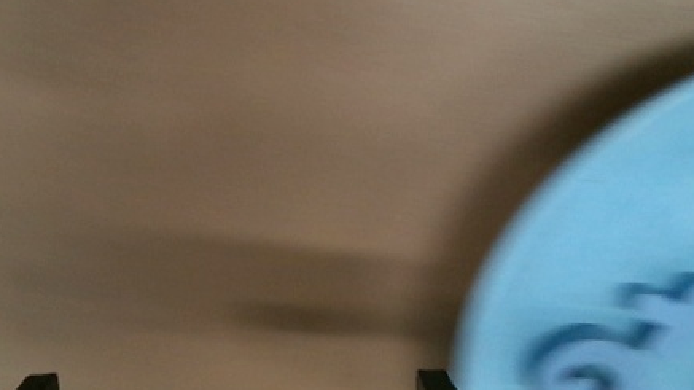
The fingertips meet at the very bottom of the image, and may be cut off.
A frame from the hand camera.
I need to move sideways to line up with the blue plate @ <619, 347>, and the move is 11.8 cm to the right.
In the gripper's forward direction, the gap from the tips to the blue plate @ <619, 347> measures 2.7 cm.
